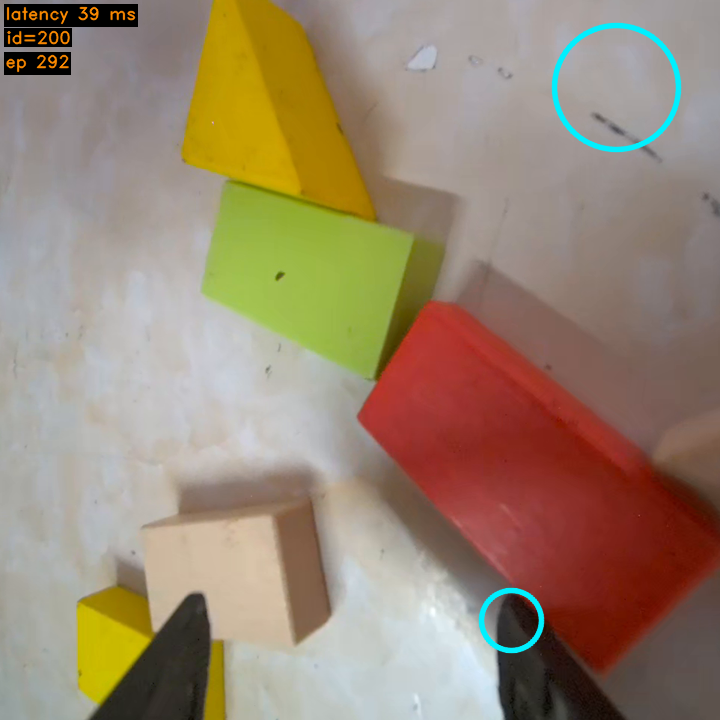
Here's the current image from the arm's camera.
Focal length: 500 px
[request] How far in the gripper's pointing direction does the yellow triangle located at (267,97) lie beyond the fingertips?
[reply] ~5.2cm.
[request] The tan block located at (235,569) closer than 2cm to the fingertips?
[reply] No.
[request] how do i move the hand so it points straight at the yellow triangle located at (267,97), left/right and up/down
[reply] Left: 1.6cm / up: 8.4cm.
